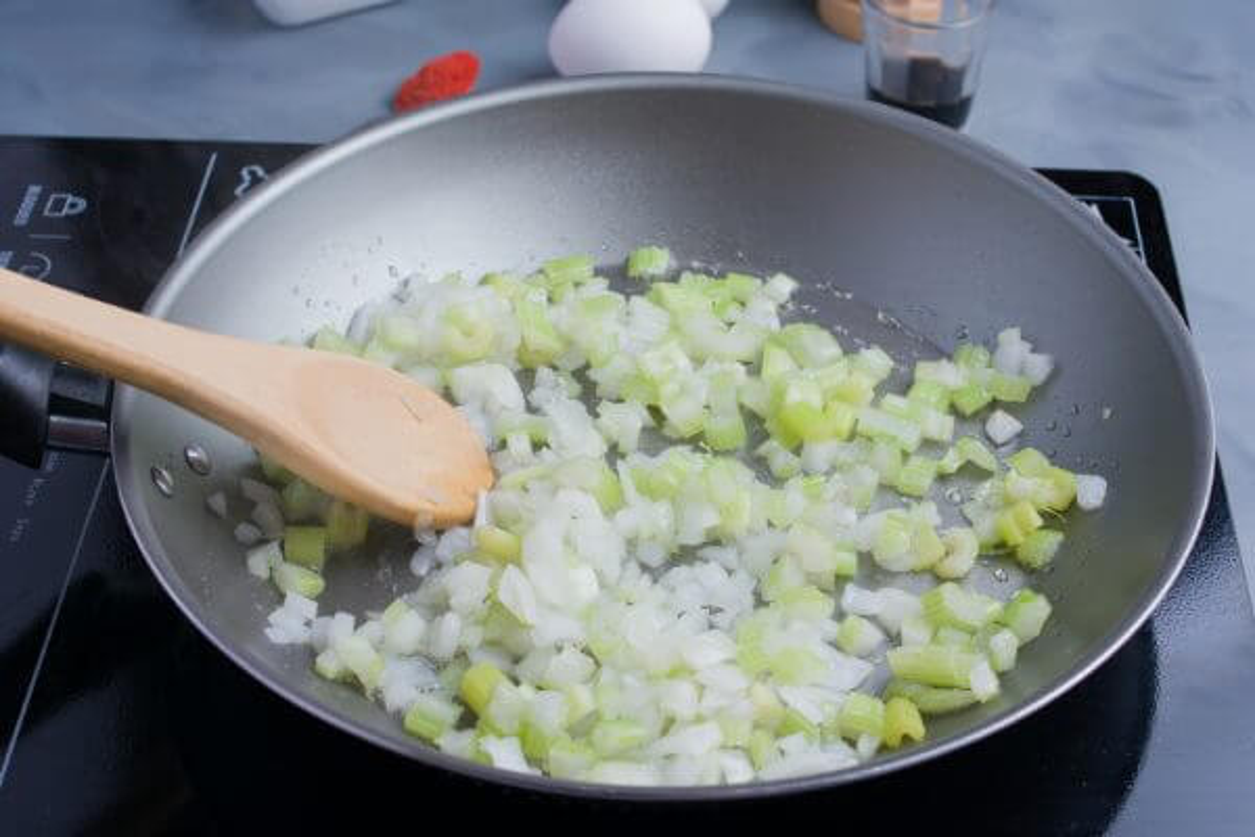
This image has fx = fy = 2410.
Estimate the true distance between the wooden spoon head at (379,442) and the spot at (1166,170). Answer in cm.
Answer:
Approx. 29.9 cm
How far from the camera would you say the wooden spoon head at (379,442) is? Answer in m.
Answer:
Approx. 0.645 m
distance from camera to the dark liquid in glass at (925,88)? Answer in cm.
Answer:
Approx. 77.7 cm
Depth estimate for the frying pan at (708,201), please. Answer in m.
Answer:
Approx. 0.738 m
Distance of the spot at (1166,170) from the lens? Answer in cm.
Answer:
Approx. 79.3 cm
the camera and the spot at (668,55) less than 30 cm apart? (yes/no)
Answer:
No
